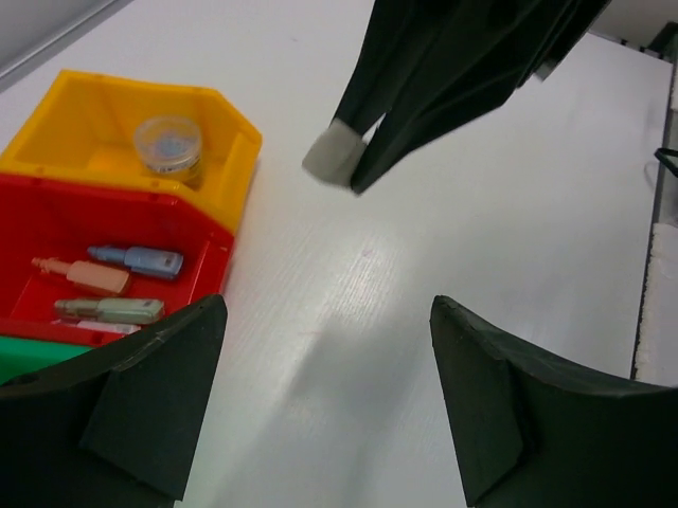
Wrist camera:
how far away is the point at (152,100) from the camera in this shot approximately 37.2 centimeters
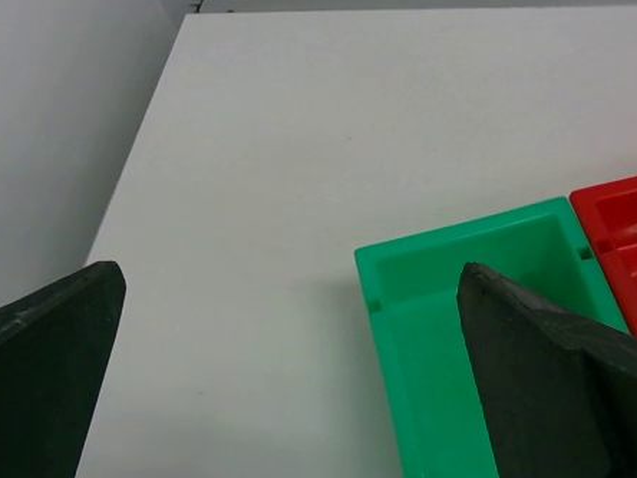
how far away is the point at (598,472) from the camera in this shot approximately 8.0 centimeters
